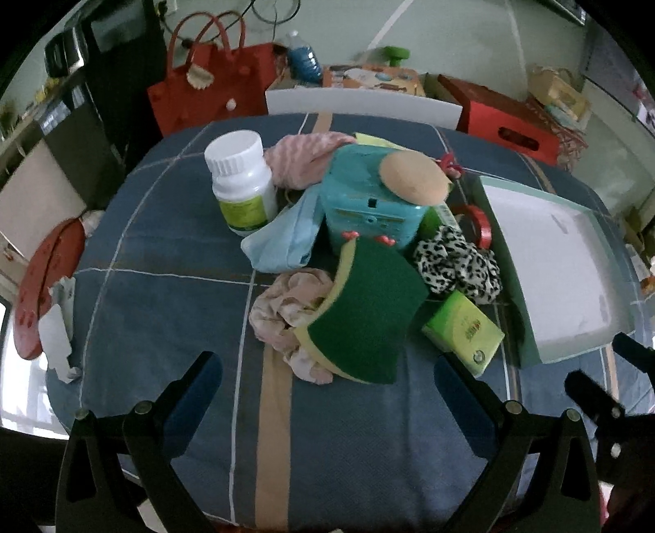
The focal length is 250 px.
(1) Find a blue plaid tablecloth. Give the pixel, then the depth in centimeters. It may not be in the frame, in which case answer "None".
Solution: (172, 287), 20.4 cm
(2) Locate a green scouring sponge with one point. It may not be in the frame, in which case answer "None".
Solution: (369, 312)
